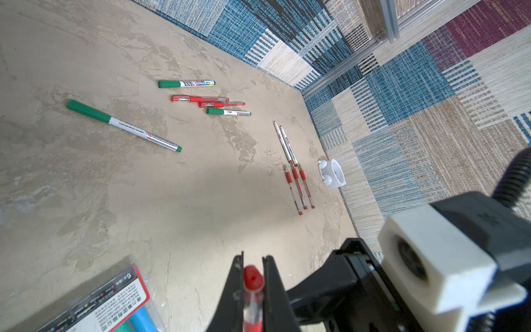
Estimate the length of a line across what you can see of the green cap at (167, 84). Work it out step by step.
True span ~ 3.8 cm
Opposite edges: (158, 84), (180, 84)
Apparent span = 180 - 158 = 22 px
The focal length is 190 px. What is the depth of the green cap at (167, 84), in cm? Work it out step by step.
Depth = focal length * true span / apparent span = 190 * 3.8 / 22 = 32.8 cm
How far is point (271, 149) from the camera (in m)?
0.519
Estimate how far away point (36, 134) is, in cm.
20.1
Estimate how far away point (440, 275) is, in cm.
7.2
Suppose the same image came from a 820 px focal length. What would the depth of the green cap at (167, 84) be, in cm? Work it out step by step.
Depth = focal length * true span / apparent span = 820 * 3.8 / 22 = 141.6 cm
